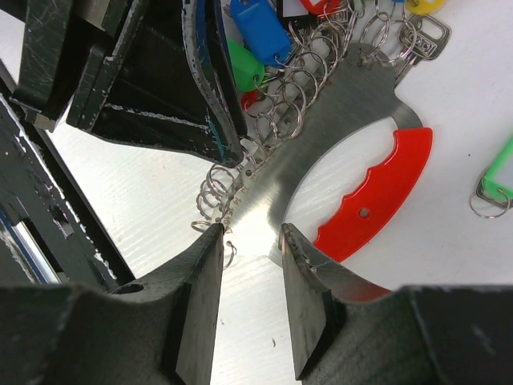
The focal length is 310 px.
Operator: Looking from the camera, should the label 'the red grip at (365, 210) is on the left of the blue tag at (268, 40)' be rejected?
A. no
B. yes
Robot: B.
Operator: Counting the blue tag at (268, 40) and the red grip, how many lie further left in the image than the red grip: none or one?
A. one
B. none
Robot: A.
